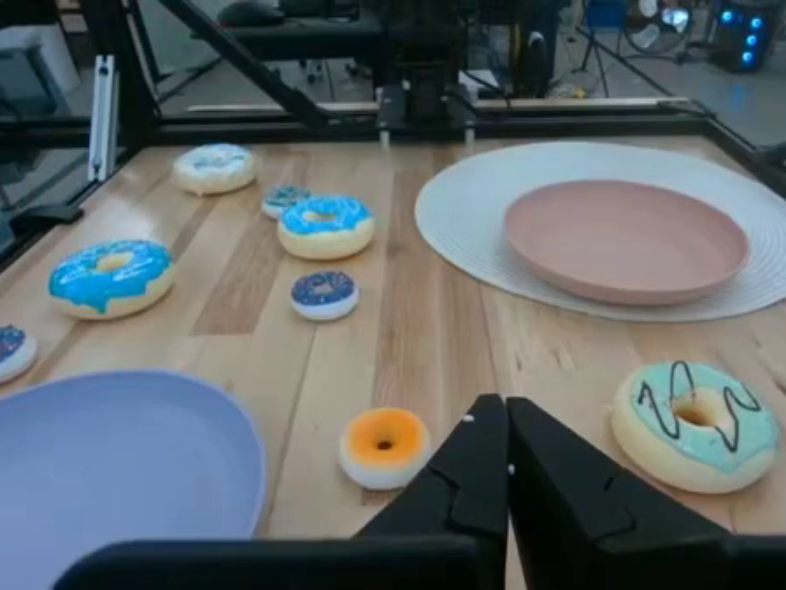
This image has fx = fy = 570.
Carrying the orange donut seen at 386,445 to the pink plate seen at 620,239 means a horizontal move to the right in the frame.
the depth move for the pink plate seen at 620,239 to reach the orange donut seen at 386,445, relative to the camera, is closer
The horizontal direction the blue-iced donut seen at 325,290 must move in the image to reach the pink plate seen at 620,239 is right.
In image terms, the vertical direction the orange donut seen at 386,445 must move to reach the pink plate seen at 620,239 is up.
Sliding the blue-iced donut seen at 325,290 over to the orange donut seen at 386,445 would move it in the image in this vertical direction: down.
